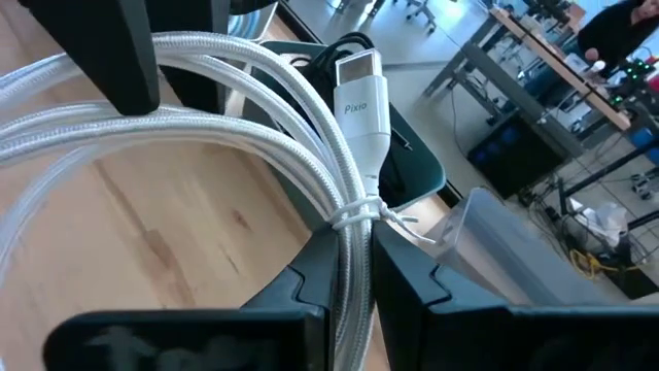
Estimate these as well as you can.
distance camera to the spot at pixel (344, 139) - 4.4 in.
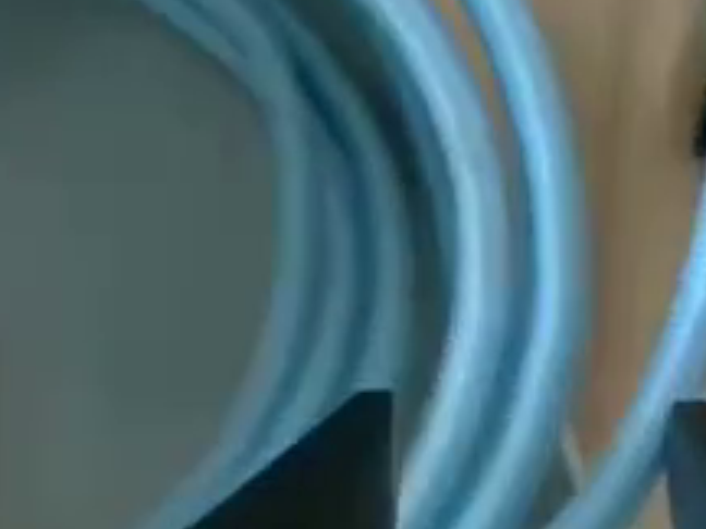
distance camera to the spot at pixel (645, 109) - 7.2 in.
